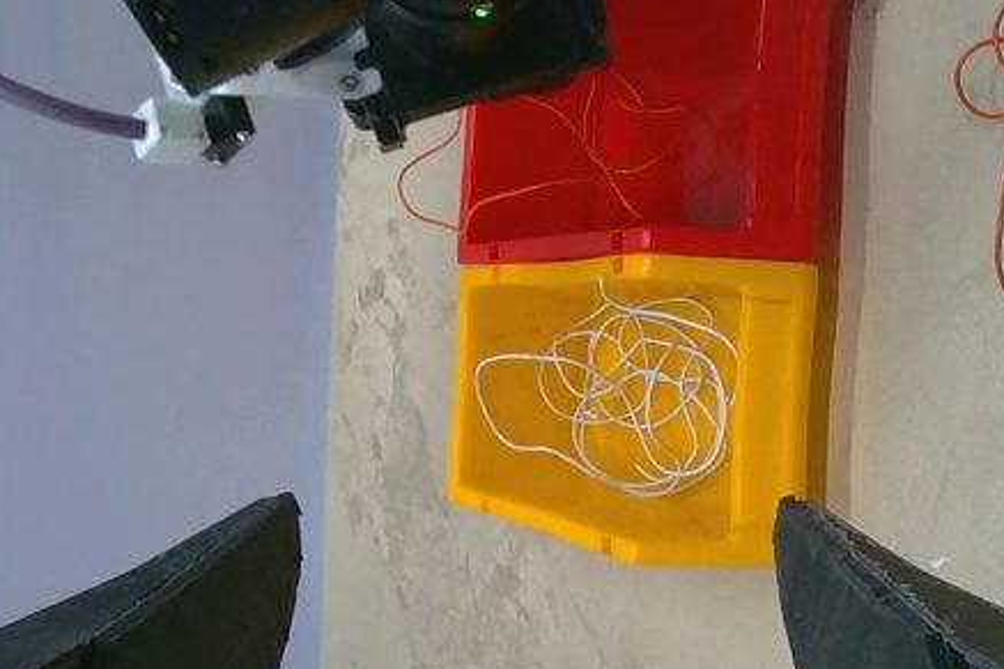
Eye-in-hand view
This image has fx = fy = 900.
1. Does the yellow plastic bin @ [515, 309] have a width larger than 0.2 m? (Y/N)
N
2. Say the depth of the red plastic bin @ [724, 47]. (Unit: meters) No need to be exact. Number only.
0.41
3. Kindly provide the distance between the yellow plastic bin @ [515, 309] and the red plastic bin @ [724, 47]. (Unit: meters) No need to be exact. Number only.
0.16
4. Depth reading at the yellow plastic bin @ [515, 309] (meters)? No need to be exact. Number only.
0.45
